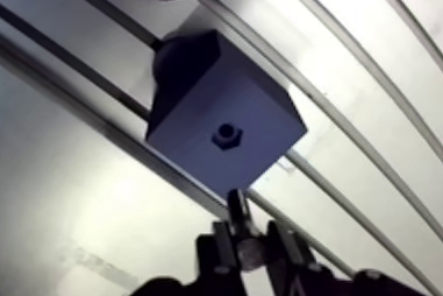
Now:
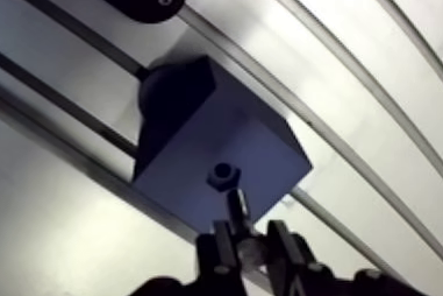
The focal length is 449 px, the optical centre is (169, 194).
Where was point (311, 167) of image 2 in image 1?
[306, 130]
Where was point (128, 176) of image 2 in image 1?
[141, 138]
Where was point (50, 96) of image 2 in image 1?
[72, 63]
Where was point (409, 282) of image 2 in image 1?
[404, 254]
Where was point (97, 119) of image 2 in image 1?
[115, 85]
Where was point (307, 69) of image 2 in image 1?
[307, 45]
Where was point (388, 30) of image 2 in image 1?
[384, 12]
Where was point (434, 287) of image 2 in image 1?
[428, 260]
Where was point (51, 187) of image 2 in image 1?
[71, 146]
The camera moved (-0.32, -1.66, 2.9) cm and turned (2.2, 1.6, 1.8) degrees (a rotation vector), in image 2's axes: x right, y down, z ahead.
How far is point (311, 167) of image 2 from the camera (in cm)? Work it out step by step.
Same point in image 1: (306, 130)
Lens distortion: too large to triangulate
Depth ~ 24.4 cm
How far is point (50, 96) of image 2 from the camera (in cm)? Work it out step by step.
Same point in image 1: (72, 63)
Lens distortion: too large to triangulate
Depth ~ 29.9 cm
